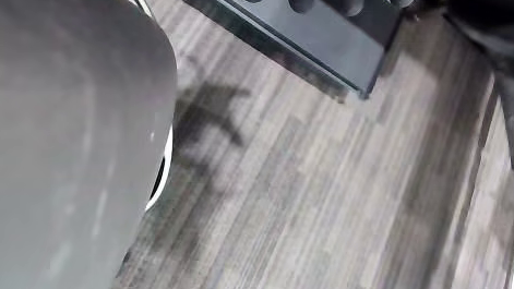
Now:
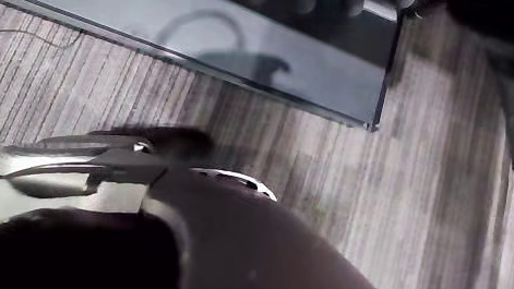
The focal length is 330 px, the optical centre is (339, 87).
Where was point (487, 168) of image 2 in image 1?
[457, 171]
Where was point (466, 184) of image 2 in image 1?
[436, 181]
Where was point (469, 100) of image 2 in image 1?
[449, 106]
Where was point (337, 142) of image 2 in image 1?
[327, 114]
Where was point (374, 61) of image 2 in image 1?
[375, 37]
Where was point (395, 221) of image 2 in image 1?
[367, 200]
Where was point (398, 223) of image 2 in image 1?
[370, 202]
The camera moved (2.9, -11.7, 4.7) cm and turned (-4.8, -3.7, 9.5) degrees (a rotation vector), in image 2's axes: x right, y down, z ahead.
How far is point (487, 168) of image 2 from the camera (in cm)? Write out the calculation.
Match in image 1: (457, 171)
Lens distortion: small
With the camera's turn undone = (457, 171) rotated by (4.8, 3.7, -9.5) degrees = (490, 122)
Shift in y = 122 - 168 = -46 px
Pixels from centre = 122 - 87 = 35 px
Depth = (focal length · move down - pixels from centre · move ahead) / shift = (330 · (-11.7) - 35 · 4.7) / (-46) = (-3861 - 164.5) / (-46) = -4025.5 / (-46) = 87.5 cm
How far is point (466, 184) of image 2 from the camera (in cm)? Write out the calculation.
Match in image 1: (436, 181)
Lens distortion: small
With the camera's turn undone = (436, 181) rotated by (4.8, 3.7, -9.5) degrees = (470, 135)
Shift in y = 135 - 184 = -49 px
Pixels from centre = 135 - 87 = 48 px
Depth = (focal length · move down - pixels from centre · move ahead) / shift = (330 · (-11.7) - 48 · 4.7) / (-49) = (-3861 - 225.6) / (-49) = -4086.6 / (-49) = 83.4 cm
